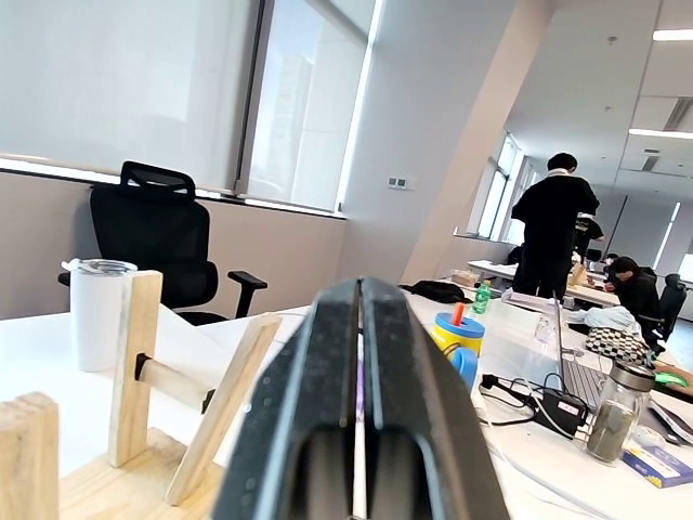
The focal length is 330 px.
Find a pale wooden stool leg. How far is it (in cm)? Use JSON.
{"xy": [261, 330], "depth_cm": 23.0}
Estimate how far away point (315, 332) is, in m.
0.068
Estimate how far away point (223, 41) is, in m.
1.679
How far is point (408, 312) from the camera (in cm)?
7.3
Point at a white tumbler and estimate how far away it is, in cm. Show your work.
Pixel: (100, 282)
Endpoints: (100, 260), (105, 369)
Apparent size = sqrt((105 - 100)^2 + (369 - 260)^2) = 109 px
Real size: about 18.1 cm
Depth = focal length * real size / apparent size = 330 * 18.1 / 109 = 54.8 cm
